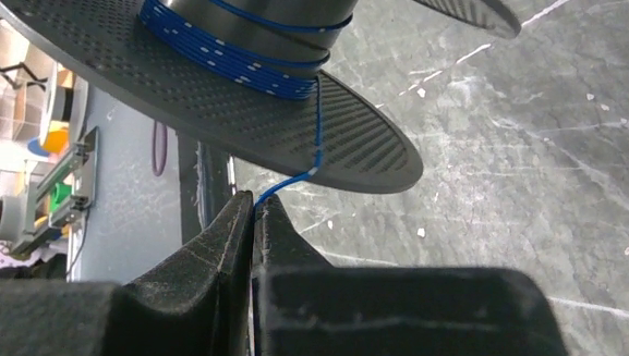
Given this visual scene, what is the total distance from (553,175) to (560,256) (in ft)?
0.163

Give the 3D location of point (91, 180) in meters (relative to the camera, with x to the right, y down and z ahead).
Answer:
(-0.442, 0.005, 0.901)

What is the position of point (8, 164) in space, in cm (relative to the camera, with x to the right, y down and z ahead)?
(-170.9, -7.0, 248.8)

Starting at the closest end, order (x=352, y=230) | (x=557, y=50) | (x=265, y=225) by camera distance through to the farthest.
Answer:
1. (x=265, y=225)
2. (x=557, y=50)
3. (x=352, y=230)

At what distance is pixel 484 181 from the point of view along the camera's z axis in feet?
1.127

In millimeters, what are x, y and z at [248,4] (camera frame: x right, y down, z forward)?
(-24, -62, 163)

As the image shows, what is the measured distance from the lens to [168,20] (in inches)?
6.74

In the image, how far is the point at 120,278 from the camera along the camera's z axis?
2.422 feet

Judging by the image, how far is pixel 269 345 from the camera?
1.25 inches

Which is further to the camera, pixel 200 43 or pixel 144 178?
pixel 144 178

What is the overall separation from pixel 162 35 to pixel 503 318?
0.169 m

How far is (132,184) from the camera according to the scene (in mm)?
757

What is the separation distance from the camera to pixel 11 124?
8.441 ft

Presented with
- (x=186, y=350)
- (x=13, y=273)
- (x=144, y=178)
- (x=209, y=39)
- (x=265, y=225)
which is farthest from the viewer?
(x=13, y=273)

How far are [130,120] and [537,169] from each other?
68.8 centimetres

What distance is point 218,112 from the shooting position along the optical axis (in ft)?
0.478

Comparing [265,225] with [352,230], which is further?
[352,230]

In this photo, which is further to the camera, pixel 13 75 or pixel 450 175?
pixel 13 75

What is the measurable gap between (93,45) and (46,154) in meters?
2.899

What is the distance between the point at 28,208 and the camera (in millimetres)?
1095

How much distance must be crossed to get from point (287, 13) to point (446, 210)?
0.237 m

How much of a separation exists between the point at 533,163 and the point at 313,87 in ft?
0.624

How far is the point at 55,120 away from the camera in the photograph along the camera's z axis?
100.2 centimetres
